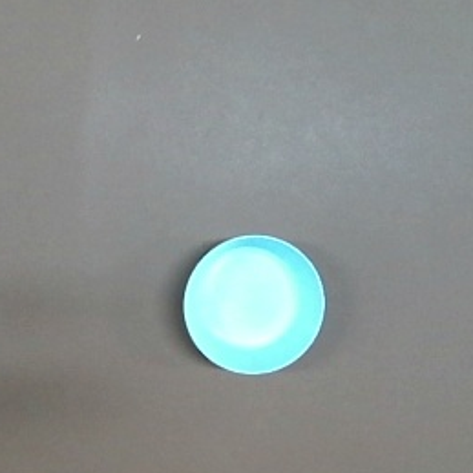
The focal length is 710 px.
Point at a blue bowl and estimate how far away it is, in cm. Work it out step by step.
Position in the image: (252, 304)
Edge pixels: (183, 304), (324, 304)
Size in the image = 324 - 183 = 141 px
True size ≈ 12.2 cm
Distance = focal length × true size / size in the image = 710 × 12.2 / 141 = 61.4 cm
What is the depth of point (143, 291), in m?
0.645
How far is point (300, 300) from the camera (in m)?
0.628
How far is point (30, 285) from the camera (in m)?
0.645
